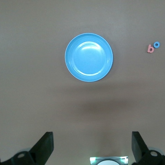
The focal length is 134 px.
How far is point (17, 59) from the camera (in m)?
0.58
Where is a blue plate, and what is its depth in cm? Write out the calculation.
Position in the image: (89, 57)
Edge pixels: (71, 40), (106, 74)
Apparent size = sqrt((106 - 71)^2 + (74 - 40)^2) = 49 px
True size: about 19.9 cm
Depth = focal length * true size / apparent size = 134 * 19.9 / 49 = 54.4 cm
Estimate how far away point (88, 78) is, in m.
0.58
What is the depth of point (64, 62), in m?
0.58
